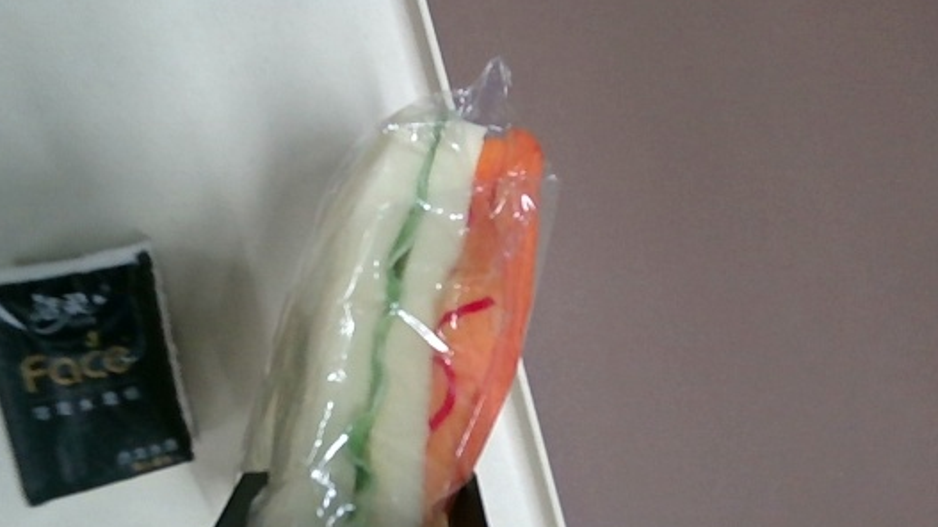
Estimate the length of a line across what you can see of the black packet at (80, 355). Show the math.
Physical span ~ 7.2 cm
Edges: (57, 262), (112, 481)
Span in pixels = sqrt((112 - 57)**2 + (481 - 262)**2) = 226 px
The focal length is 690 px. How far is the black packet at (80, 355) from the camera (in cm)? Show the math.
Distance from the camera = focal length * physical span / span in pixels = 690 * 7.2 / 226 = 22.0 cm
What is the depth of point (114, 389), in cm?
21.8
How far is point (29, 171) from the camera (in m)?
0.23
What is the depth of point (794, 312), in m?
0.32
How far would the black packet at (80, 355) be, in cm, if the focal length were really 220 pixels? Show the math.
Distance from the camera = focal length * physical span / span in pixels = 220 * 7.2 / 226 = 7.0 cm
